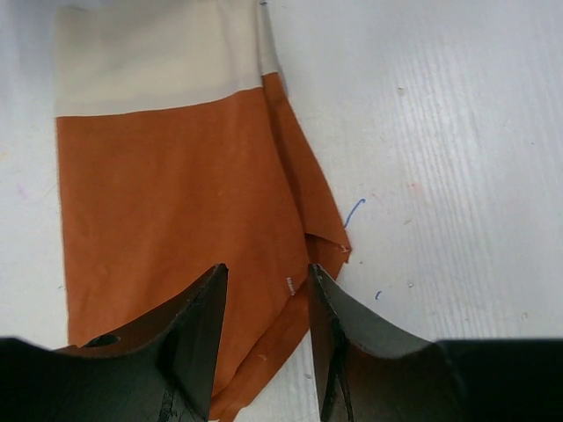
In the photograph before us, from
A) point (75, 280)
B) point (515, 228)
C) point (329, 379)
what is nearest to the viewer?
point (329, 379)

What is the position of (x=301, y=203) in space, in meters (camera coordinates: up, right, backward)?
(0.006, 0.008, -0.186)

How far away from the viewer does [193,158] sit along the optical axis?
19.9 centimetres

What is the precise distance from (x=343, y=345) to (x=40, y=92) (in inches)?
10.50

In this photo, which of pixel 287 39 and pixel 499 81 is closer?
pixel 499 81

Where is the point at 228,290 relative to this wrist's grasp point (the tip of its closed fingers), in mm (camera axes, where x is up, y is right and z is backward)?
(-19, -25, -45)

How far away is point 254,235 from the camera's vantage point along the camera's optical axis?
190mm

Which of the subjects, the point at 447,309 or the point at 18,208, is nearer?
the point at 447,309

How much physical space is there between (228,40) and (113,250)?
0.479 ft

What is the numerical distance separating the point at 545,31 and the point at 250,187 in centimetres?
16.7

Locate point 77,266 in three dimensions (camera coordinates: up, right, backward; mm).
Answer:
(-34, -133, -216)

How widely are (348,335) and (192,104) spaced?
0.575 feet

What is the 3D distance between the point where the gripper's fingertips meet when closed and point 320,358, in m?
0.056

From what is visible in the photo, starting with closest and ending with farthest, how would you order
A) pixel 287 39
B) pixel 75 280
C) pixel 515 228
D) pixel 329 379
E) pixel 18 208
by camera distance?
pixel 329 379, pixel 515 228, pixel 287 39, pixel 75 280, pixel 18 208

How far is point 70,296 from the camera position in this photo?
0.216 meters

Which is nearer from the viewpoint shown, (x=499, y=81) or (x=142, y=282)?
(x=499, y=81)

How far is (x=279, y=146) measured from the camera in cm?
19.1

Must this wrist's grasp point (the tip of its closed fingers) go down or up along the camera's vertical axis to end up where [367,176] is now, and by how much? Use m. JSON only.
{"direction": "up", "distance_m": 0.045}

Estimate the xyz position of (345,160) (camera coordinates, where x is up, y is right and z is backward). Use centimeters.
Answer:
(2.9, 3.2, -18.8)

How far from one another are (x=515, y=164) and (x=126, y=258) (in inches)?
8.84

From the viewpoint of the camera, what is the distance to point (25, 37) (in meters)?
0.234

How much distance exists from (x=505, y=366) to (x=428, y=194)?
6.19 inches

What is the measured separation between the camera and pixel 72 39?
0.226 metres

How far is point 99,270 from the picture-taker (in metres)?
0.213

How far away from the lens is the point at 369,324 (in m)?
0.084

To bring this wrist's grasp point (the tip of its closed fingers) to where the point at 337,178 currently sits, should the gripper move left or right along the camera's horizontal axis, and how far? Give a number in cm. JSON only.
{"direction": "right", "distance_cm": 3.6}

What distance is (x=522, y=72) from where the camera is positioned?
0.554 feet
